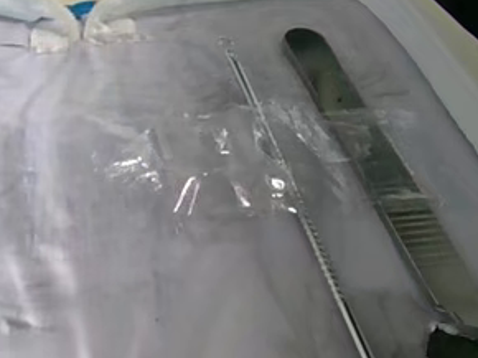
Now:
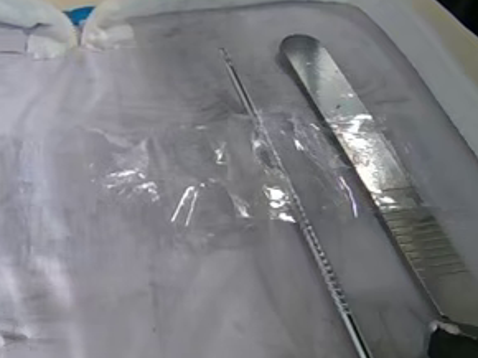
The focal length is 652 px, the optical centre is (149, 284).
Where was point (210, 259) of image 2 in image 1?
[211, 250]
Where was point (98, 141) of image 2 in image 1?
[101, 130]
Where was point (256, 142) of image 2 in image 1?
[257, 133]
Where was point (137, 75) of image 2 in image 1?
[139, 67]
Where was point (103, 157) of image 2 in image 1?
[106, 147]
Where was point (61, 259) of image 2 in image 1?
[65, 248]
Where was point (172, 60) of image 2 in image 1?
[174, 53]
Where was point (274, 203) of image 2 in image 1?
[275, 193]
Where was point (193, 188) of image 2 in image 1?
[195, 178]
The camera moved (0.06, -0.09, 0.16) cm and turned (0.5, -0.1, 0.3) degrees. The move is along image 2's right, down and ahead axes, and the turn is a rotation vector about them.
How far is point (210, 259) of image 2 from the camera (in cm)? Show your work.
In image 1: (211, 250)
Lens distortion: small
With the camera's turn undone = (211, 250) rotated by (-0.5, 0.1, -0.3) degrees = (212, 255)
Shift in y = 255 - 259 = -4 px, too small to triangulate
Depth: about 11.6 cm
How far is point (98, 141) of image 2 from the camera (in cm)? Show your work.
In image 1: (101, 130)
Lens distortion: small
With the camera's turn undone = (101, 130) rotated by (-0.5, 0.1, -0.3) degrees = (101, 136)
Shift in y = 136 - 141 = -5 px, too small to triangulate
Depth: about 13.9 cm
